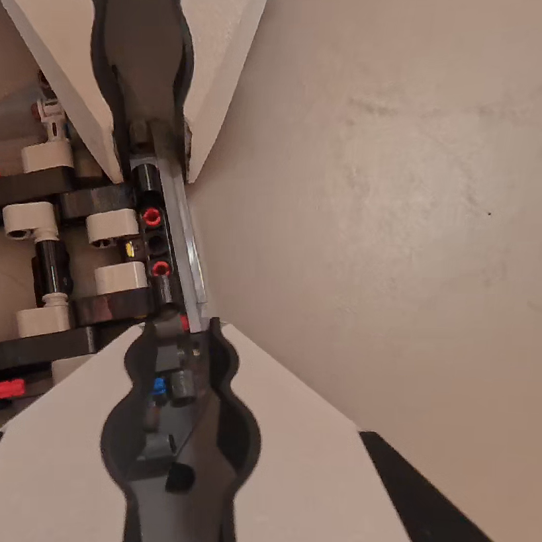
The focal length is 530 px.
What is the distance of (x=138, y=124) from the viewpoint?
17.2 centimetres

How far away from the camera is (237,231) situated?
0.17m

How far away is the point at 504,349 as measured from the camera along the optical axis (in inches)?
6.48

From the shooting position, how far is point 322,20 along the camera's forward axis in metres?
0.19

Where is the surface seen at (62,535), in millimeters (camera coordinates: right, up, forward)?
(-29, -36, 65)

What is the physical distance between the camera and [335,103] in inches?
7.31

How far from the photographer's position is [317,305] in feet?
0.54

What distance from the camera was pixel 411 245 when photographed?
6.81 inches

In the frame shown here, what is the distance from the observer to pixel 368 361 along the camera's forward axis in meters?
0.16

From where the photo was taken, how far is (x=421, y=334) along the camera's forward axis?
0.17m
